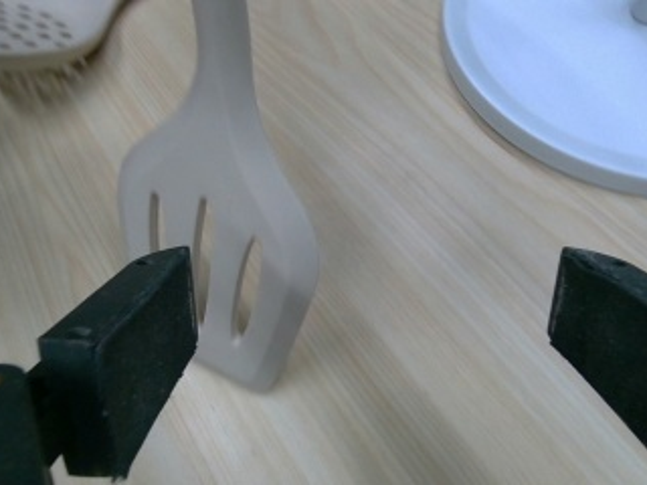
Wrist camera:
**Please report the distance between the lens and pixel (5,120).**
Pixel (5,120) sits about 25.2 cm away.

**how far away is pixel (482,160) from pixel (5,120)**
Approximately 26.3 cm.

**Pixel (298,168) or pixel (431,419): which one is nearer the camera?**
Looks like pixel (431,419).

